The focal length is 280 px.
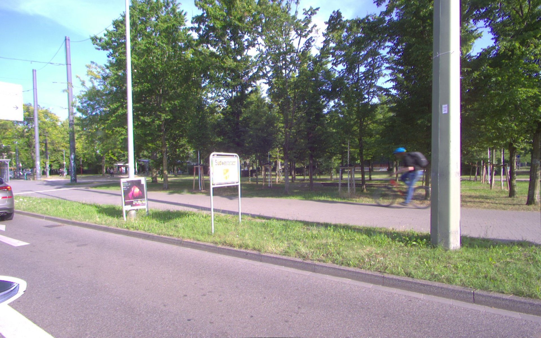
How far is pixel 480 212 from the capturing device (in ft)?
24.9

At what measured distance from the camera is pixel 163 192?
1557 cm

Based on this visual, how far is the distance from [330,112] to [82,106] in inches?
790

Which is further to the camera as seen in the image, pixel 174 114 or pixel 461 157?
pixel 174 114

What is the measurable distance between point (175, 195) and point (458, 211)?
11.8m

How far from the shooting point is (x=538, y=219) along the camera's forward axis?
6524mm

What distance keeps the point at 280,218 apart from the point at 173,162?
16.8 m

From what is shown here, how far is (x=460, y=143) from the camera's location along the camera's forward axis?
15.0 feet

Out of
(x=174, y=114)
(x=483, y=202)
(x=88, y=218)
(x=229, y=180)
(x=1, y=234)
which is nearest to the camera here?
(x=229, y=180)

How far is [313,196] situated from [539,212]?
686cm

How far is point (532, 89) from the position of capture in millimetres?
7762

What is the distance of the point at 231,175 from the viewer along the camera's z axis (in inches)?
261

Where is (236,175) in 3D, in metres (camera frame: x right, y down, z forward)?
(-0.84, 0.04, 6.79)

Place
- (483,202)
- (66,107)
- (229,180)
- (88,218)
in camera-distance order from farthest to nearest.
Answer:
(66,107), (483,202), (88,218), (229,180)

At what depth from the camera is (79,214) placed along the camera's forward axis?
9375 millimetres

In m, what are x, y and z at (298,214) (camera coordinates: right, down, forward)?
(0.82, 1.12, 8.07)

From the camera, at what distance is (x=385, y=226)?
638cm

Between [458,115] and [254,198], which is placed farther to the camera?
[254,198]

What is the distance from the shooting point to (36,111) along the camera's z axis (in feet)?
117

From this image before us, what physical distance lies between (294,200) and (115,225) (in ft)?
19.6

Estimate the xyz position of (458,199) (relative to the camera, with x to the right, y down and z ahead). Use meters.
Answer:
(3.08, 0.40, 4.54)

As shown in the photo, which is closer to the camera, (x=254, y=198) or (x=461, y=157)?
(x=461, y=157)

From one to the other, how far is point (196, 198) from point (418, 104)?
30.9 ft
